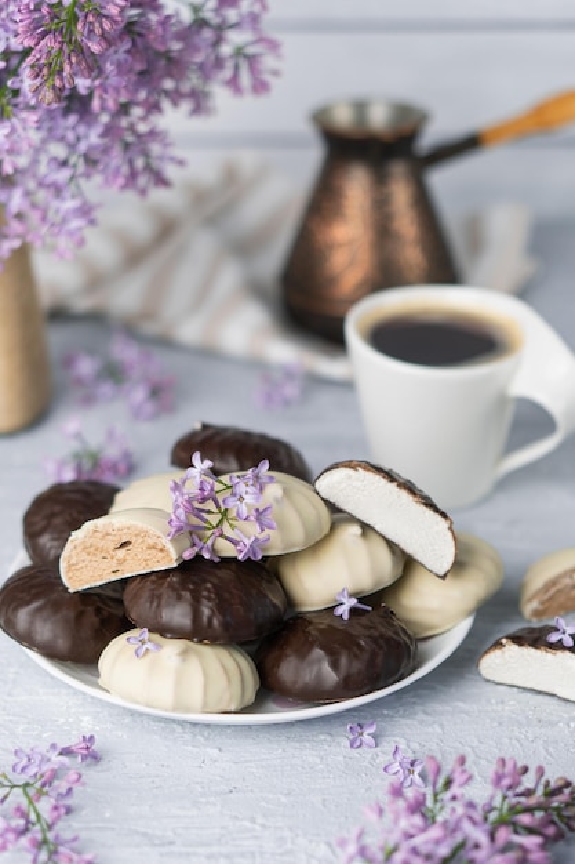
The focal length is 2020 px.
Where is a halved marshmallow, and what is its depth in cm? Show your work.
Location: (392, 511)
Opposite edges: (328, 467), (454, 554)
Size in the image = sqrt((454 - 328)^2 + (554 - 467)^2) = 153 px
Actual size: about 5.7 cm
Depth = focal length * actual size / size in the image = 2020 * 5.7 / 153 = 75.3 cm
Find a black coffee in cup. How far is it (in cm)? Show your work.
Location: (440, 337)
Opposite edges: (368, 333), (516, 340)
Size in the image = sqrt((516 - 368)^2 + (340 - 333)^2) = 148 px
Actual size: about 6.7 cm
Depth = focal length * actual size / size in the image = 2020 * 6.7 / 148 = 91.4 cm
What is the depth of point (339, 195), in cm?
100.9
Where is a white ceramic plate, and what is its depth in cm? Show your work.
Location: (264, 703)
Opposite edges: (40, 665), (462, 641)
Size in the image = sqrt((462 - 40)^2 + (665 - 641)^2) = 423 px
Actual size: about 15.6 cm
Depth = focal length * actual size / size in the image = 2020 * 15.6 / 423 = 74.5 cm
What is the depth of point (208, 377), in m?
1.03
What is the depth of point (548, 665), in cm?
76.1
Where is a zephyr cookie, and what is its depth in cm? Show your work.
Location: (207, 601)
Opposite edges: (124, 601), (286, 601)
Size in the image = 286 - 124 = 162 px
Actual size: about 5.8 cm
Depth = focal length * actual size / size in the image = 2020 * 5.8 / 162 = 72.3 cm
